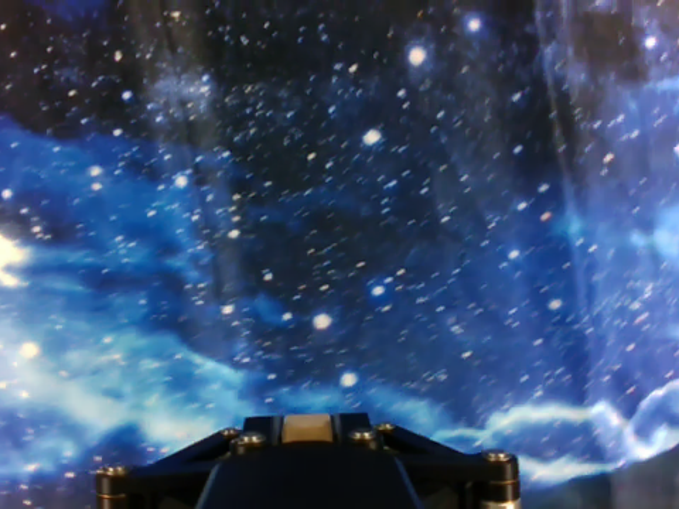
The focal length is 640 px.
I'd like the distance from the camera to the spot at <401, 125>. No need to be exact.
0.37 m.
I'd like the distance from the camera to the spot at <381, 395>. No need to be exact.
0.38 m.
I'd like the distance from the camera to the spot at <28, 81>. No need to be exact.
0.36 m.
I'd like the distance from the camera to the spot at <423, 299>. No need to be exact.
0.38 m.
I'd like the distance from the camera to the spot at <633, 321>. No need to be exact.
0.39 m.
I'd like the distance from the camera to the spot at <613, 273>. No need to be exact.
0.38 m.
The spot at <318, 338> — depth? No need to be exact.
0.38 m.
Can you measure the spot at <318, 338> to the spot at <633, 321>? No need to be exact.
0.19 m.
